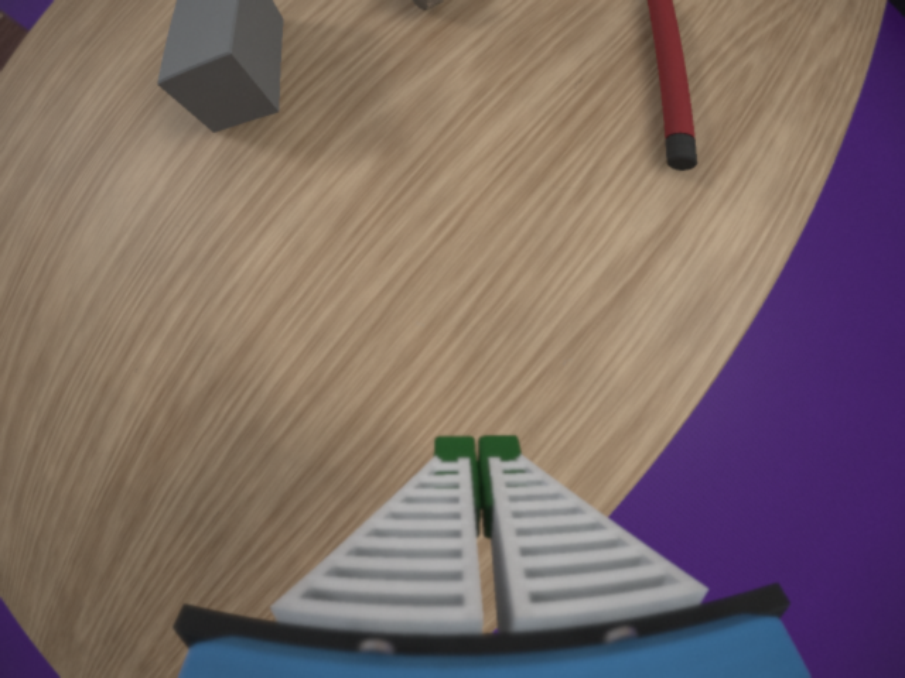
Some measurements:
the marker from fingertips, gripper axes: Right 10.0 cm, up 11.6 cm and forward 11.0 cm
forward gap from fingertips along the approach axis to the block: 8.7 cm
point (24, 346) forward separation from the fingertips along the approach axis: 9.5 cm
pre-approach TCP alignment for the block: Left 10.1 cm and up 12.3 cm
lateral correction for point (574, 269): Right
